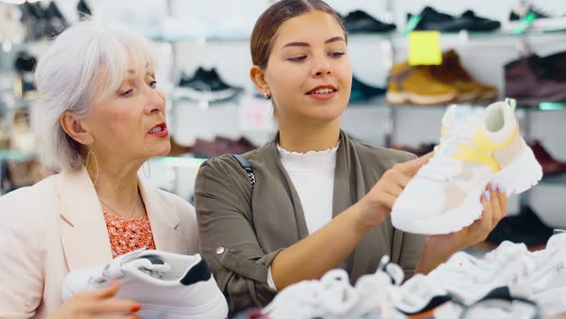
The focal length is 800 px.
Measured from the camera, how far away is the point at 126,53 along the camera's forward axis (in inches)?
69.2

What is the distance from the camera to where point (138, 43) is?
1801 millimetres

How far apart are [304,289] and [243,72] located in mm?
4470

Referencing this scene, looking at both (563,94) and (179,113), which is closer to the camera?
(563,94)

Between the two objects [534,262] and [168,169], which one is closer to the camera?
[534,262]

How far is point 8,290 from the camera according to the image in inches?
63.2

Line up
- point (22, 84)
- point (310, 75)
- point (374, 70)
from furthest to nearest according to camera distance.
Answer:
point (22, 84) > point (374, 70) > point (310, 75)

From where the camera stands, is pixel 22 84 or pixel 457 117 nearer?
pixel 457 117

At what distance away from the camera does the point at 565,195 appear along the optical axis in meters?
4.21

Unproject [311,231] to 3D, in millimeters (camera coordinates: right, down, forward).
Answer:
(63, 158, 1759)

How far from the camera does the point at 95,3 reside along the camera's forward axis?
610cm

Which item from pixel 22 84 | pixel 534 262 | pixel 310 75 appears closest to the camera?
pixel 534 262

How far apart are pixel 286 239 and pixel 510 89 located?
2.59 meters

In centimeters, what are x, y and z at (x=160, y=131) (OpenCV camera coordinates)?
(-27, -6, 180)

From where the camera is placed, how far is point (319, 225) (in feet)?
5.78

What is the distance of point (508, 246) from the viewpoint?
1282mm

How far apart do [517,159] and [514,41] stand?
3070mm

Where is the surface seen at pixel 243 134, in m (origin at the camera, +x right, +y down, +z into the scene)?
(-0.26, -0.17, 5.38)

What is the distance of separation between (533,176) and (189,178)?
4217 millimetres

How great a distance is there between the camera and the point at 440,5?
15.1 feet

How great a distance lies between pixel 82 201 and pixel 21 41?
15.3 feet

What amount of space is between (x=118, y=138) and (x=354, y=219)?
606mm

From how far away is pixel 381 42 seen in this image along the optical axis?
15.7 ft
